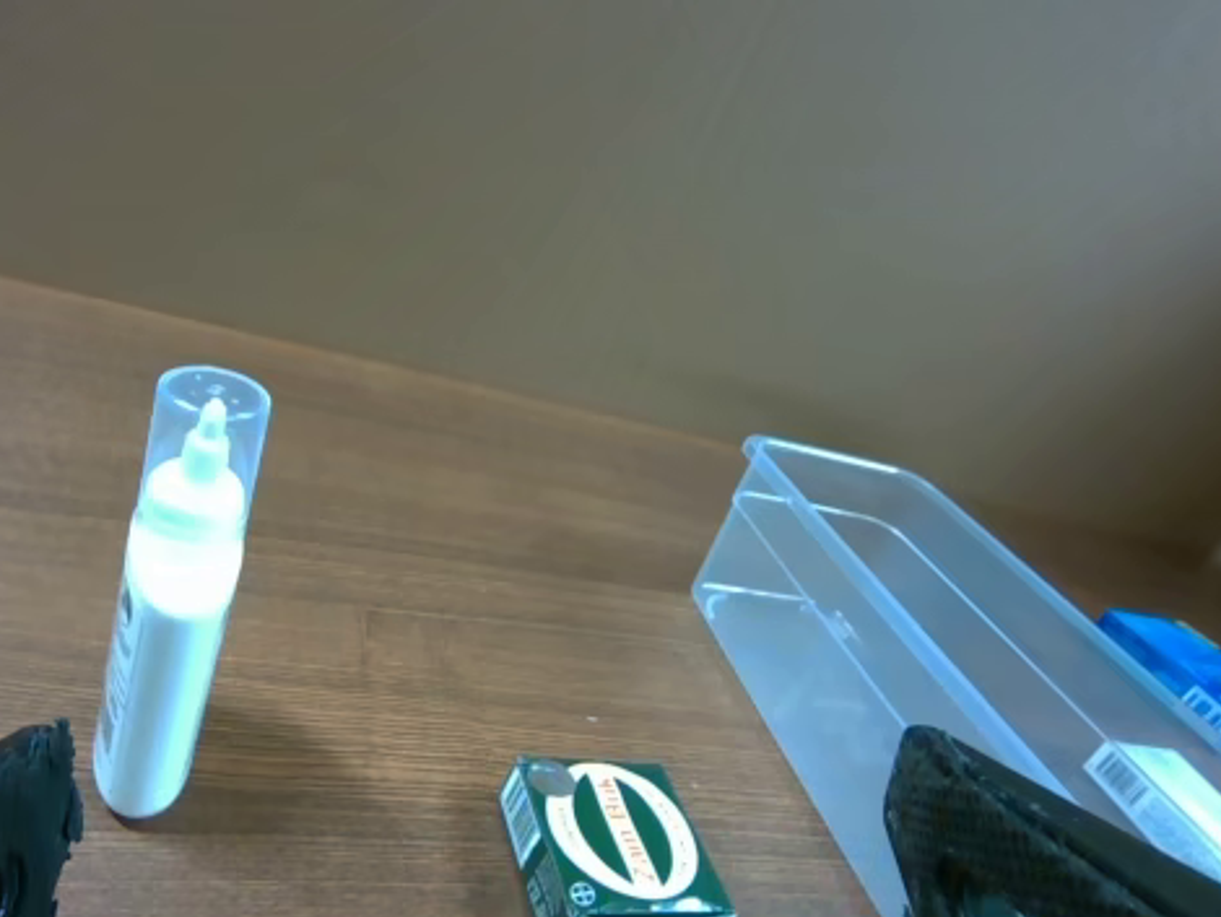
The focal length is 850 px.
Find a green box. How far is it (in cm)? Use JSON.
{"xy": [604, 840], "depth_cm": 28.2}
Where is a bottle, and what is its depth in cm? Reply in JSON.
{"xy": [183, 567], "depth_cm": 21.9}
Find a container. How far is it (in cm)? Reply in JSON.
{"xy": [887, 622], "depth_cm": 34.9}
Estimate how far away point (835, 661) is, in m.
0.374
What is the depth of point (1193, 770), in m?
0.336
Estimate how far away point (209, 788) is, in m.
0.280
